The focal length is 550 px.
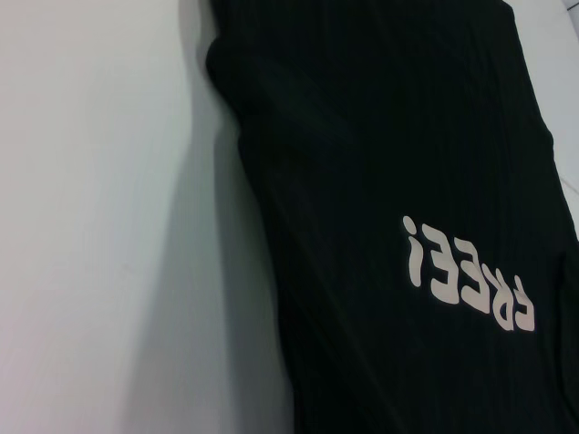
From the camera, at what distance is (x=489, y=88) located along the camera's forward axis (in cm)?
57.5

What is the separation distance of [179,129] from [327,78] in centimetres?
13.5

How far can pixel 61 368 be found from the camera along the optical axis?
0.561 ft

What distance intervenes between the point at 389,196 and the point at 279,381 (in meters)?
0.164

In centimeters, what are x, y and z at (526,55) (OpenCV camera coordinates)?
(32.0, -21.9, 76.5)

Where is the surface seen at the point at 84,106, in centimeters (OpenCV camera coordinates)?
(-7.9, -4.3, 21.4)

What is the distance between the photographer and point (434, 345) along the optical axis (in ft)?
1.079

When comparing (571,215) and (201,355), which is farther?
(571,215)

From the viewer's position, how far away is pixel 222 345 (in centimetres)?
21.9

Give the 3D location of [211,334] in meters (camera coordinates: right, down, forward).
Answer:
(-0.031, 0.046, 0.217)

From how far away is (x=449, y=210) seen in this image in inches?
16.29

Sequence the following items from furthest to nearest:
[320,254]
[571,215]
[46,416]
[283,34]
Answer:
[571,215]
[283,34]
[320,254]
[46,416]

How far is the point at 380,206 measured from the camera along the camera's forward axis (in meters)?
0.343

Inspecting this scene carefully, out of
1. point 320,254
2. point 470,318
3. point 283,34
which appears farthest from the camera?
point 470,318

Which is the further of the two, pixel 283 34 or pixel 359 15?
pixel 359 15

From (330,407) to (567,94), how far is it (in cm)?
79.9

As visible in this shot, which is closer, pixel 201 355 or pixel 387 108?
pixel 201 355

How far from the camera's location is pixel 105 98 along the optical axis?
222 millimetres

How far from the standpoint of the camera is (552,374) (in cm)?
43.9

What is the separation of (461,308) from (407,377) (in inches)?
3.65

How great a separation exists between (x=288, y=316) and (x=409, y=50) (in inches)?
12.13

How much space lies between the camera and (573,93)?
35.61 inches

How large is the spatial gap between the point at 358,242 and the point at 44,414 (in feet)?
0.611
